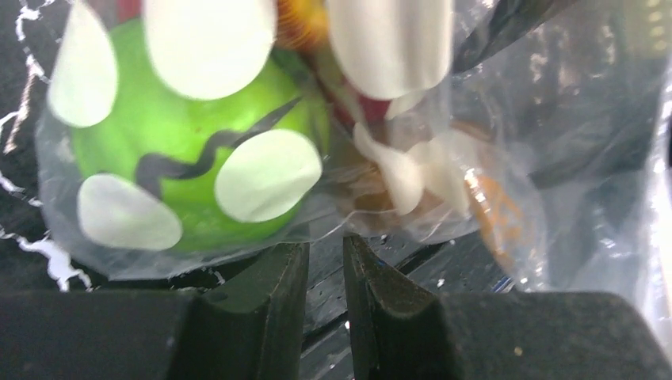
Range to the point at 127,130, in mm?
80 millimeters

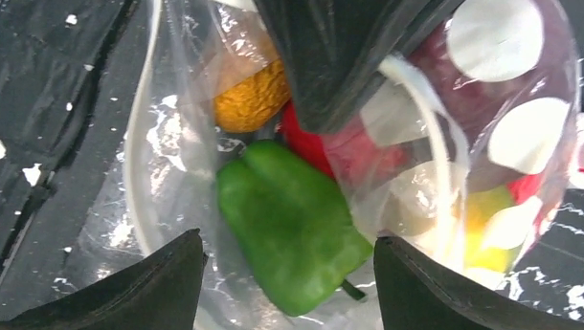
Range to the point at 53,263, in mm?
252 millimeters

